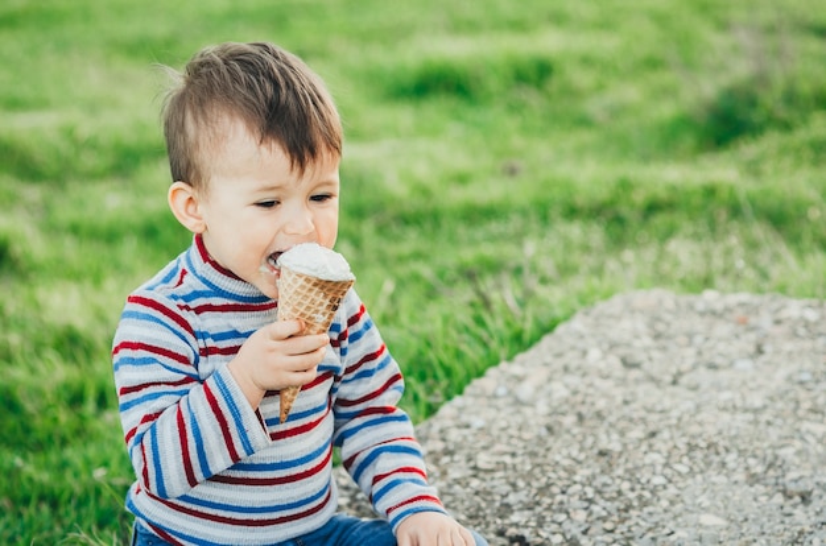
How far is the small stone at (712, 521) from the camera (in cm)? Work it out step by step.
Edges: (698, 519), (727, 521)
Real span ~ 2.3 cm
Span in the image = sqrt((727 - 698)**2 + (521 - 519)**2) = 29 px
Focal length ~ 1800 px
Depth = focal length * real span / span in the image = 1800 * 2.3 / 29 = 142.8 cm
